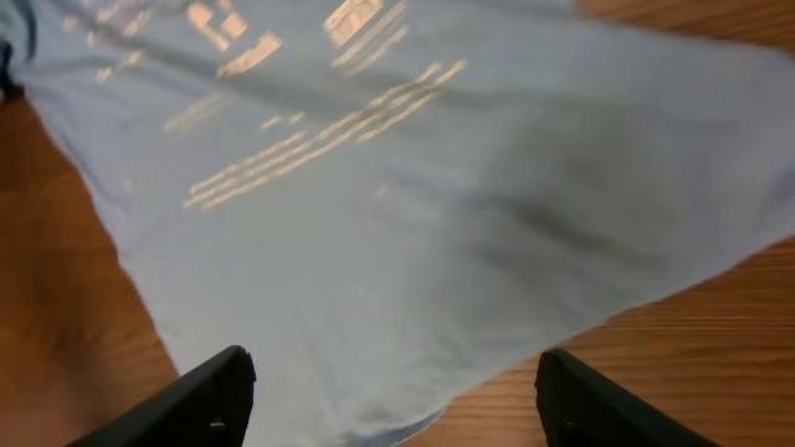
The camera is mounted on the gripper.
<question>Estimate how far the T-shirt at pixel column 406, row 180 sits to the left or right of the gripper tips. Tell me briefly.</question>
<answer>Best guess: 0.8 centimeters right.</answer>
<question>Determine if the end effector, advanced 40 centimeters along its pointing direction, would still be short of the T-shirt. Answer yes or no.</question>
<answer>no</answer>
